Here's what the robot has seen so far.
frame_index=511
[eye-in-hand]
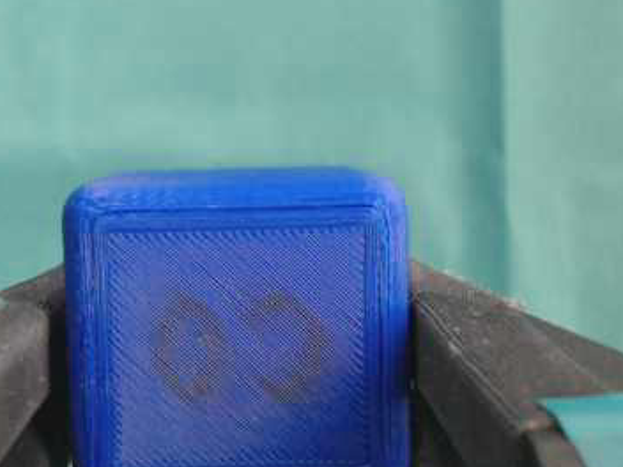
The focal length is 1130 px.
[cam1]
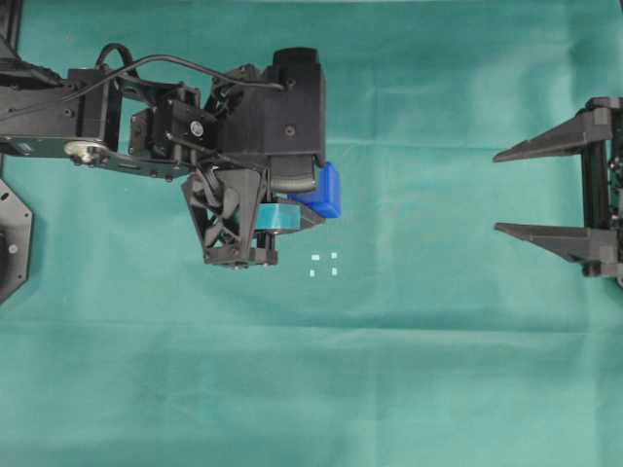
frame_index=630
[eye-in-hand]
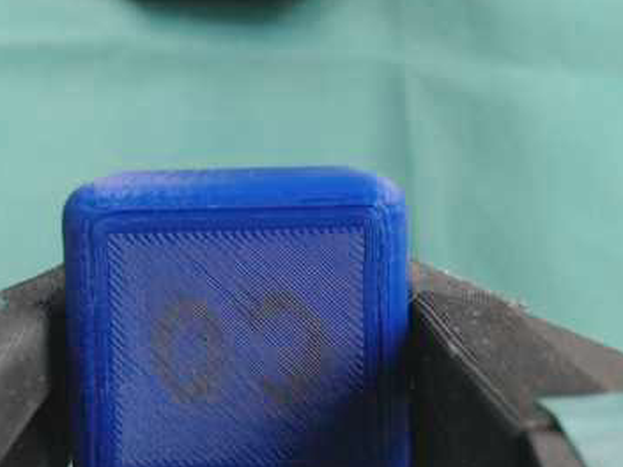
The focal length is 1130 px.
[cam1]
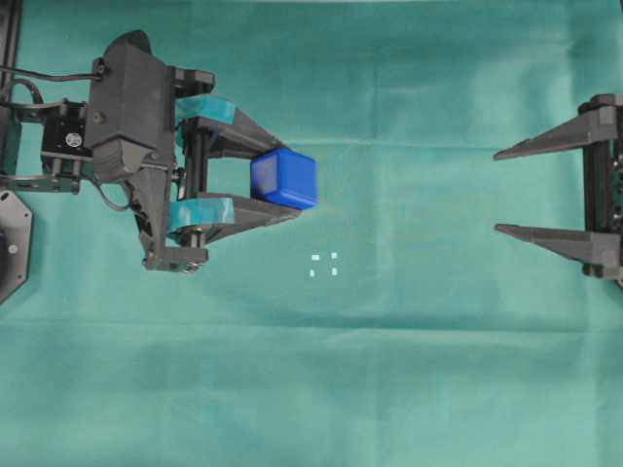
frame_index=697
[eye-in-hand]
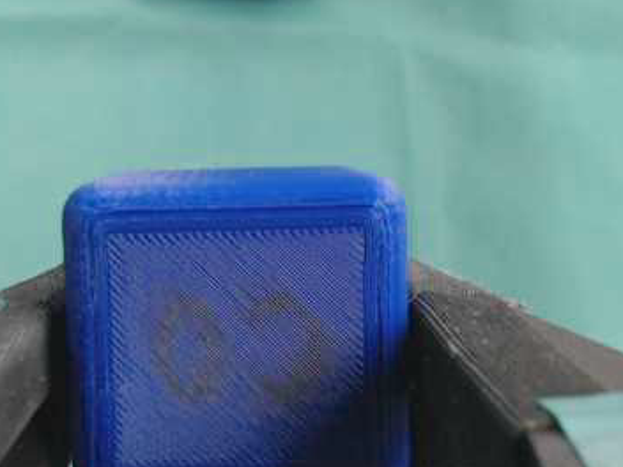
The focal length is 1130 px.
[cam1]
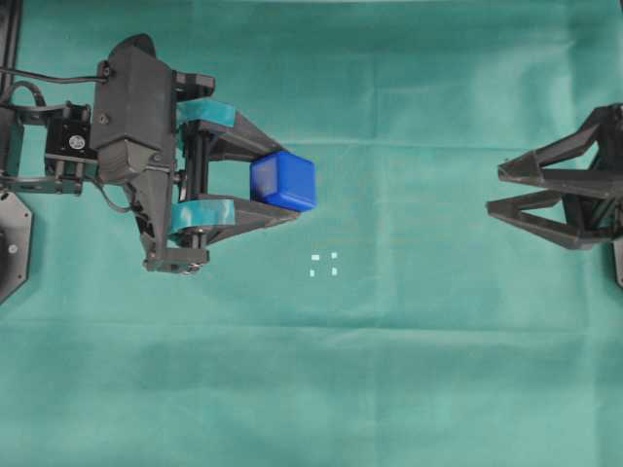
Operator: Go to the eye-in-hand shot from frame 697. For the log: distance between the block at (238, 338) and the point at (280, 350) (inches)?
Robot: 0.2 inches
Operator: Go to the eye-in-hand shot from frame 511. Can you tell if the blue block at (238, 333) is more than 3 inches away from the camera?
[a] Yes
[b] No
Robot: a
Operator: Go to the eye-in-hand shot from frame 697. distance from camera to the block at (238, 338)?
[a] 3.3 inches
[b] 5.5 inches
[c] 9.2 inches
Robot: b
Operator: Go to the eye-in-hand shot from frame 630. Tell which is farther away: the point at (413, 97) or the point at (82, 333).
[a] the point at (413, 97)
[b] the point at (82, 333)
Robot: a
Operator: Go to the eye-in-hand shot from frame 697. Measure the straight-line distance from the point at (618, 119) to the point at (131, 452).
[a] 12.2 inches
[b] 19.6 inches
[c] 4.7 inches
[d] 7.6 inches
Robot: b
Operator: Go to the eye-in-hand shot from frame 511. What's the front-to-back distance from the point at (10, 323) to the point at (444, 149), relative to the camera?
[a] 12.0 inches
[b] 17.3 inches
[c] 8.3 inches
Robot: a
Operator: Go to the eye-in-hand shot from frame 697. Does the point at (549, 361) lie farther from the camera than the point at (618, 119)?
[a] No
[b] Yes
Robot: a
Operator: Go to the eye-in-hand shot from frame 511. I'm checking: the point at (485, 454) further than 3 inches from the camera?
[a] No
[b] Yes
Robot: b
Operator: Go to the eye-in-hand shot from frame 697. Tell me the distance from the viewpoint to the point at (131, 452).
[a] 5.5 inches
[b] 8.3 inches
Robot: a
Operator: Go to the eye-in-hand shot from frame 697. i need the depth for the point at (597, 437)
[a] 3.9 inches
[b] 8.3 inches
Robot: a
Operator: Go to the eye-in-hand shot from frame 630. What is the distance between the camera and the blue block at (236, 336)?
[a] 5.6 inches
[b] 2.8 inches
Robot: a
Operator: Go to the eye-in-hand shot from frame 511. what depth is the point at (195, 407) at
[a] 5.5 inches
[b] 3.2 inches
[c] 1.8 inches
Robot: a
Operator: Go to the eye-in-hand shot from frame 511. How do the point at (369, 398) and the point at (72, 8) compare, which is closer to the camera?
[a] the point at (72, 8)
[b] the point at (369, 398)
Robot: b
